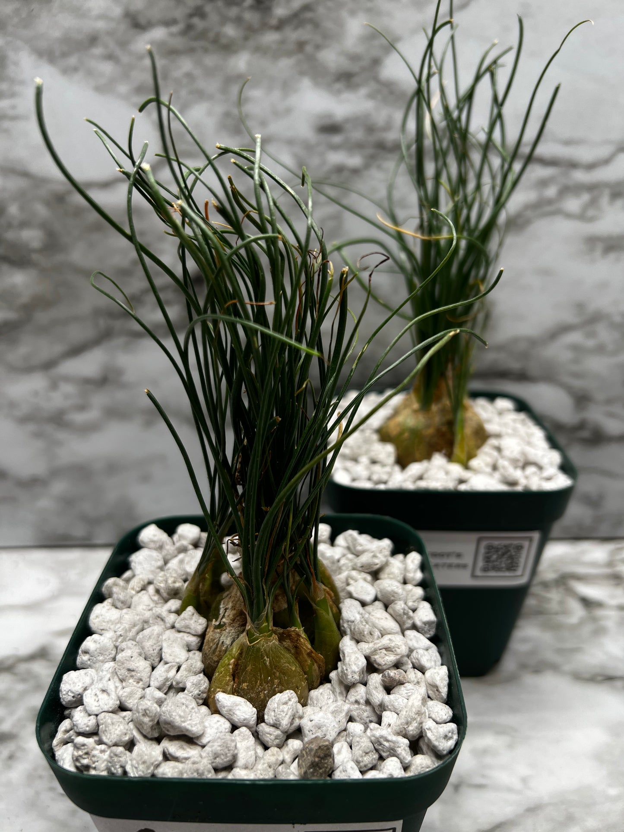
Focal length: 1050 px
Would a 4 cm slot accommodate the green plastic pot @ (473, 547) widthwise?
No
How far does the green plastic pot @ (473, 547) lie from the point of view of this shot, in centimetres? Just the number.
35.2
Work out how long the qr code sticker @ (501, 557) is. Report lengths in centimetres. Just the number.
1.9
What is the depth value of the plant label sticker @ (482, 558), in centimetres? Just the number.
35.3
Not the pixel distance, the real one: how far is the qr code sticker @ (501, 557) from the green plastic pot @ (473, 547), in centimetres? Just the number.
1.0
